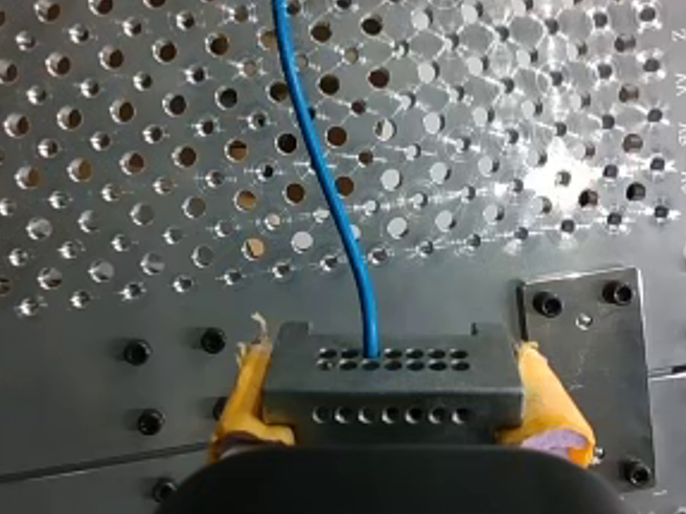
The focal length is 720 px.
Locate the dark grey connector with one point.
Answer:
[393,388]

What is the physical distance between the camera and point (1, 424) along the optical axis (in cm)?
30.0

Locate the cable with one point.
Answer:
(319, 170)

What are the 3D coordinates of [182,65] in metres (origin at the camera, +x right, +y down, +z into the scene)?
(-0.061, -0.073, 0.283)

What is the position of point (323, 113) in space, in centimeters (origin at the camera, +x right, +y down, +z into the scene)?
(-0.7, -5.7, 28.7)

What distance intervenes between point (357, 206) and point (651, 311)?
0.441 feet

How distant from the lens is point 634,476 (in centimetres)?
30.6

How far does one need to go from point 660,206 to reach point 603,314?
2.01 inches

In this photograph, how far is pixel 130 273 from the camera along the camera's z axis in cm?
29.3

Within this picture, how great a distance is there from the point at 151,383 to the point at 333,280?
86 millimetres

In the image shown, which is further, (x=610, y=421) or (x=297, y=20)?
(x=610, y=421)

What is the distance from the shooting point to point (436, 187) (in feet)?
0.958

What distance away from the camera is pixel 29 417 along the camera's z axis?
300 mm

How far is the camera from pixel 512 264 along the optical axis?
0.977 ft

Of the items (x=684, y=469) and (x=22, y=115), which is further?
(x=684, y=469)

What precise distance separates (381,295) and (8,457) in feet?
0.547

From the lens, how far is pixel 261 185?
0.951ft

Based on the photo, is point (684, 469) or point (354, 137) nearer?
point (354, 137)

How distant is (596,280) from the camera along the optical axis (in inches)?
11.62
